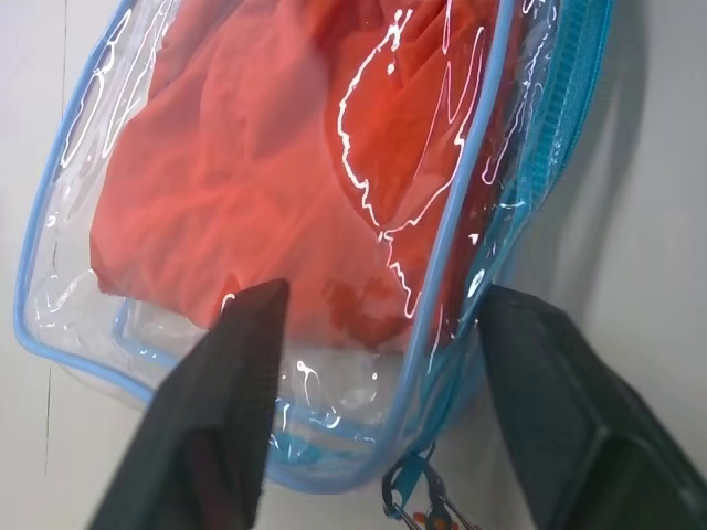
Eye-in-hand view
- depth of point (578, 222)
Tell me briefly.
- 12.0 centimetres from the camera.
- What is the true 3D distance from point (53, 401) to point (139, 294)? Tell me briefly.
- ~23.3 centimetres
- I need the actual distance from point (578, 222) to point (418, 210), not the on-screen one. Tell me briefly.
- I'd say 4.9 centimetres.
